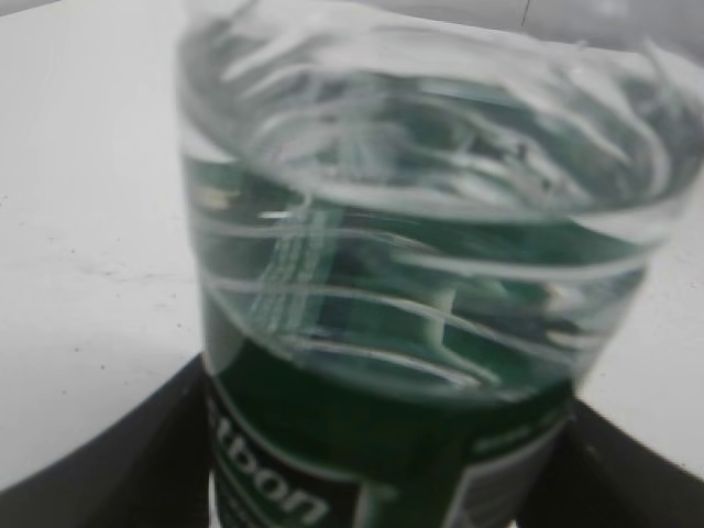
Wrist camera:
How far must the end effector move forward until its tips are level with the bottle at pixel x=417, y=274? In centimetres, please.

8 centimetres.

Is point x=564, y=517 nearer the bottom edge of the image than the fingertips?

Yes.

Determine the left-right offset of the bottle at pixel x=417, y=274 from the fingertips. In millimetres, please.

22 millimetres right.

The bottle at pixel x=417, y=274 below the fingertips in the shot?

No.

